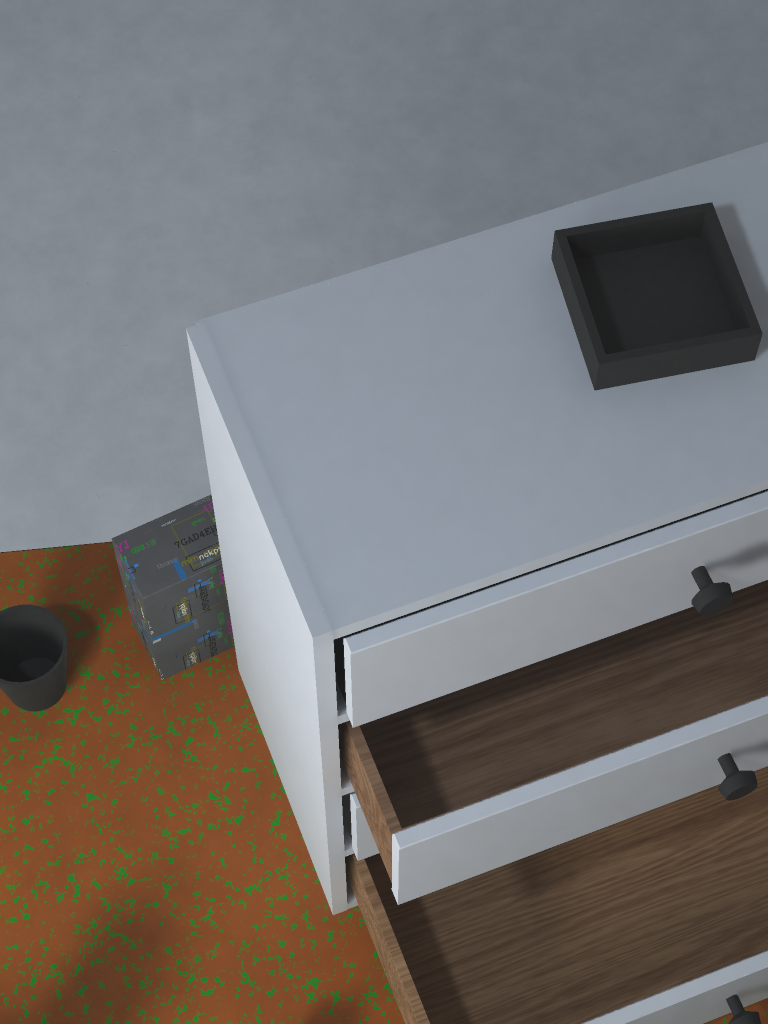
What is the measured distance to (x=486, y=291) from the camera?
131.4cm

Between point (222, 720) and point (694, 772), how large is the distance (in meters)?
0.517

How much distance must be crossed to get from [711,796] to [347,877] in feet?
1.052

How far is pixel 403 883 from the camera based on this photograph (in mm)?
1337

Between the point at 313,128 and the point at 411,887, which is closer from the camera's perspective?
the point at 411,887

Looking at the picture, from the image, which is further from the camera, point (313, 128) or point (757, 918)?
point (313, 128)

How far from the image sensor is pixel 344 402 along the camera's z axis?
4.169ft

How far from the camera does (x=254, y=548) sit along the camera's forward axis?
1331mm

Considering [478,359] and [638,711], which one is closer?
[478,359]

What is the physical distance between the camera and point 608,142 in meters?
3.119

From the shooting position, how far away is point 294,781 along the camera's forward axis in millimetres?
1598

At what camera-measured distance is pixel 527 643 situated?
1288 millimetres

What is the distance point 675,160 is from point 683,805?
1.642 metres

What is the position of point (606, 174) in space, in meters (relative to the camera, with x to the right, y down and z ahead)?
(0.350, -0.531, 3.087)

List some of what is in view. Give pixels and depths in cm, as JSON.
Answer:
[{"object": "box", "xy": [177, 587], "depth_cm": 163.3}, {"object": "tray", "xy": [655, 296], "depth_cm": 130.8}]

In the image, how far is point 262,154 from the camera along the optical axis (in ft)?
10.193

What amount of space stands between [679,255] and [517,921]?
23.90 inches

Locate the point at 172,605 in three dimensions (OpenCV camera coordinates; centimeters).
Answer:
(-17.8, 7.9, 165.5)
